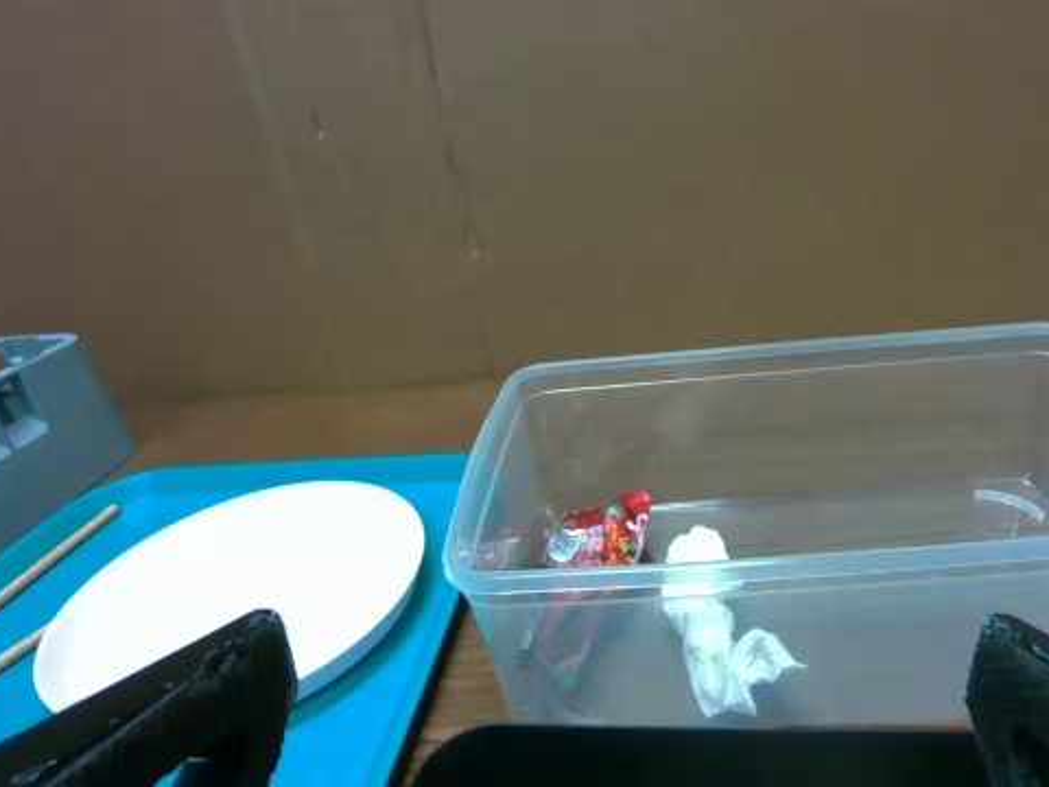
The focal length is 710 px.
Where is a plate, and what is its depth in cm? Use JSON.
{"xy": [307, 549], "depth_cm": 42.5}
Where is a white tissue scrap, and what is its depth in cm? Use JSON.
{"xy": [748, 663], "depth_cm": 27.9}
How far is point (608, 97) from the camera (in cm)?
54.4
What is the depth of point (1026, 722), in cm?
8.2
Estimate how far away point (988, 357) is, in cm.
40.1
